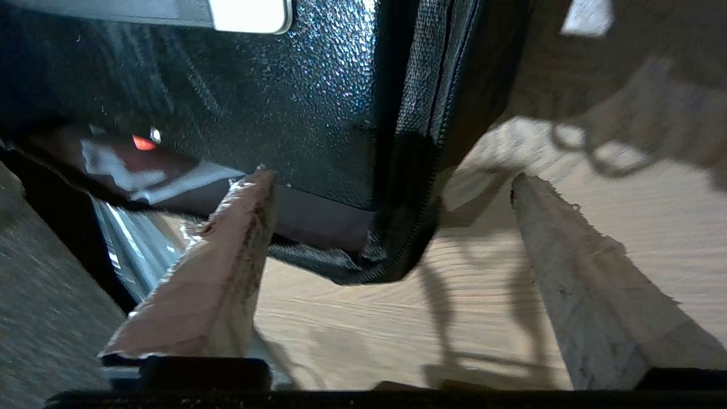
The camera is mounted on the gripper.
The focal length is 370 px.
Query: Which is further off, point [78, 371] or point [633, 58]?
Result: point [78, 371]
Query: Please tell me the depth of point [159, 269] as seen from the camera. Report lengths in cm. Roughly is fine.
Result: 55
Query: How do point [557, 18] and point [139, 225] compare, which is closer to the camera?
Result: point [557, 18]
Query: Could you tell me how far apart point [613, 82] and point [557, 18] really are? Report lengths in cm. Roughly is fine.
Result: 5
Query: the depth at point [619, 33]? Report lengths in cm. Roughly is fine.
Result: 18
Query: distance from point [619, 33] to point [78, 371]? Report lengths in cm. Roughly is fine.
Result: 72
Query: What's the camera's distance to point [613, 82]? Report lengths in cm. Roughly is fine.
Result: 19
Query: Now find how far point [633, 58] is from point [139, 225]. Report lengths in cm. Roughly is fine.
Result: 58
